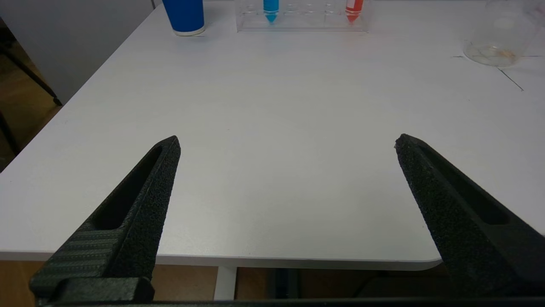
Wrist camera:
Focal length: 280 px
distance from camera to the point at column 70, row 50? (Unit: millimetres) 810 mm.
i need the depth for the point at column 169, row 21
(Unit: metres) Around 0.549 m.
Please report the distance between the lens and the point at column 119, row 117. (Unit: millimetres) Maybe 374 mm.
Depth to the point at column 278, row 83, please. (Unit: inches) It's roughly 16.3 in from the lens.
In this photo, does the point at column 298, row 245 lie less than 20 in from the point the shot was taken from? Yes.
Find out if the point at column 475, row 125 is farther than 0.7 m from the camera No.
